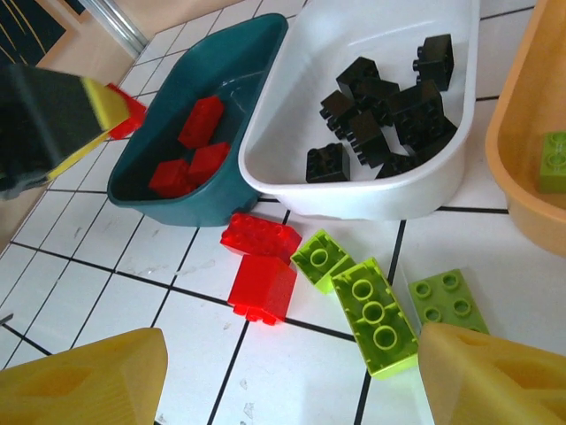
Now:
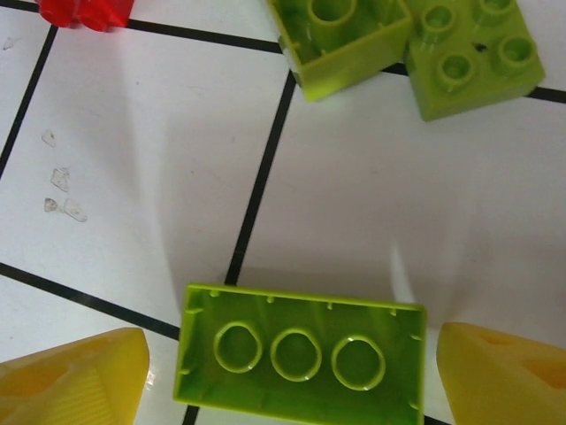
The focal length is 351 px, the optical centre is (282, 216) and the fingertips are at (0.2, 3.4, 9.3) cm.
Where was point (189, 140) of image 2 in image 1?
[317, 394]
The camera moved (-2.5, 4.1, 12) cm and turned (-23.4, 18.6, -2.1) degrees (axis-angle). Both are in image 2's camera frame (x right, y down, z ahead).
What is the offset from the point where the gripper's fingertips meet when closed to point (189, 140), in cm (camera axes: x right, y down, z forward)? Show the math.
Same point in image 1: (317, 394)
Lens distortion: small
Corrected for the turn = (317, 394) rotated by (23.4, -18.6, 2.1) degrees = (199, 237)
Disparity in y = 237 - 140 = 97 px
Pixels from centre = 237 - 216 = 21 px
Depth = (focal length * move down - pixels from centre * move ahead) / disparity = (351 * 4.1 - 21 * 12) / 97 = (1439.1 - 252) / 97 = 1187.1 / 97 = 12.2 cm
Right of the camera = (x - centre x) * depth / focal length = (189 - 282) * 12.2 / 351 = -3.2 cm
Down from the camera = (y - centre y) * depth / focal length = (140 - 216) * 12.2 / 351 = -2.6 cm
From the fingertips = (right, down, depth) - fingertips = (-3.2, -2.6, 12.2) - (0.2, 3.4, 9.3) = (-3.4, -6.0, 2.9) cm
Between the fingers? no
